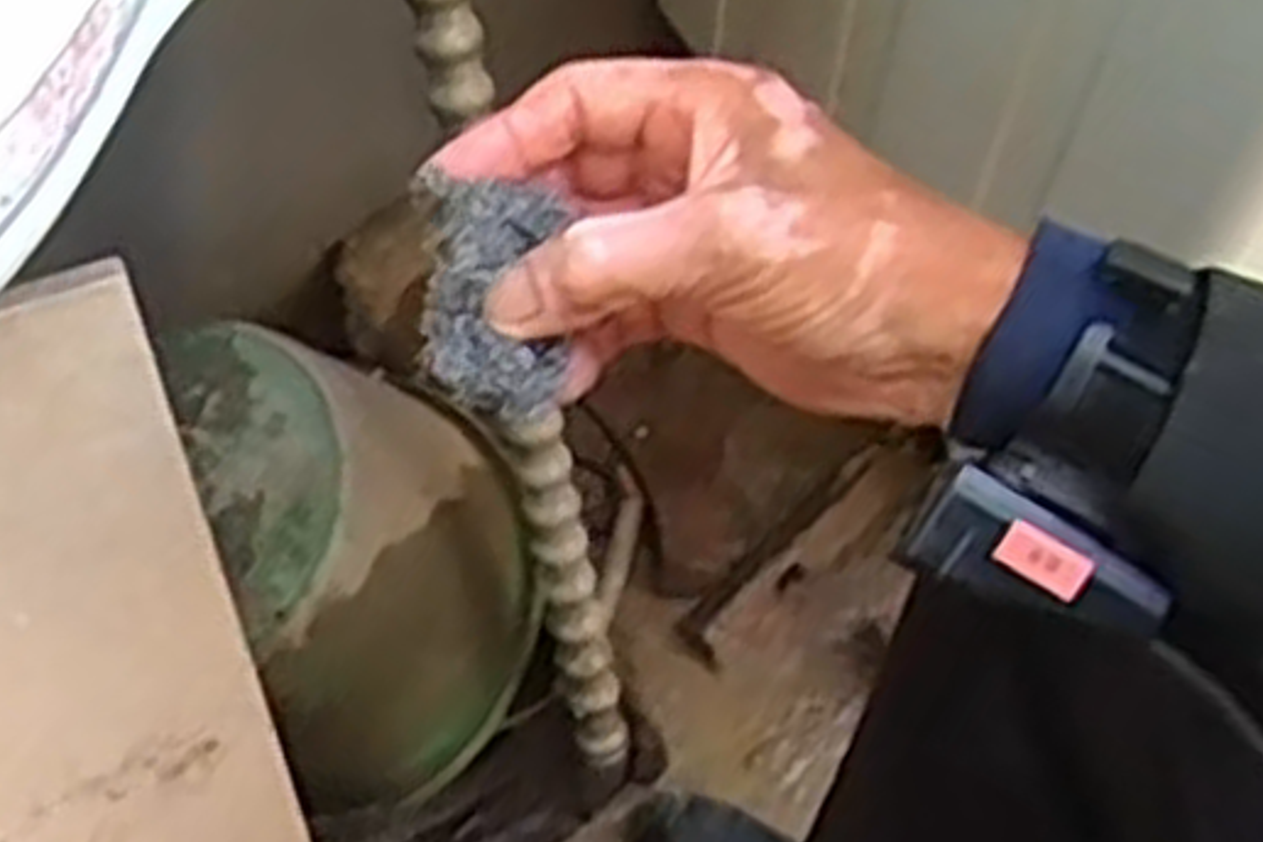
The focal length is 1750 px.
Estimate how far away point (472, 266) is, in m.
0.470
